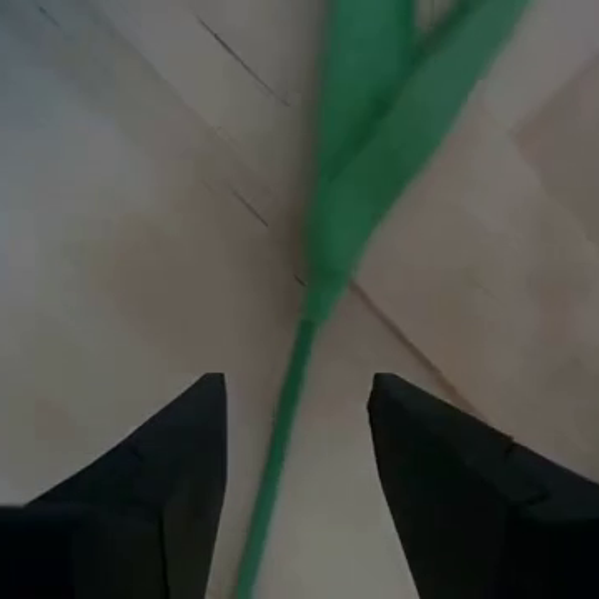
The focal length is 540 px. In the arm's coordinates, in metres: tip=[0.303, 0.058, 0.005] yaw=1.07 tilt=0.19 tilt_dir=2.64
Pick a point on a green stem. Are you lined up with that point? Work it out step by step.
Green stem: at (290, 400)
Where the gripper would land: (301, 375)
Gap right in the image ≈ -0.002 m
Gap up in the image ≈ -0.006 m
Image right, in the arm's axes = (cos(yaw), sin(yaw)) = (cos(1.07), sin(1.07)) = (0.480, 0.877)
Image up, in the arm's axes = (-sin(yaw), cos(yaw)) = (-0.877, 0.480)
Move = gap right × image right + gap up × image up = -0.002 × (0.480, 0.877) + (-0.006) × (-0.877, 0.480) = (0.004, -0.005) m
Target = tip + move = (0.303, 0.058) + (0.004, -0.005) = (0.307, 0.053) m
Distance to move = √(0.004² + (-0.005)²) = 0.006 m
Lined up (within 0.02 m)? 0.006 < 0.02, so yes
